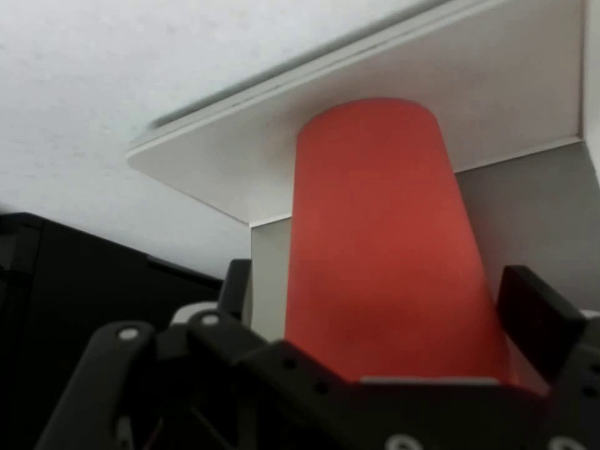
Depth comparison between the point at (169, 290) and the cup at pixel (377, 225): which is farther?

the point at (169, 290)

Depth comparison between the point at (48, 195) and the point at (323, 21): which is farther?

the point at (48, 195)

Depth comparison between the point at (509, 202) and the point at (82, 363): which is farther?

the point at (509, 202)

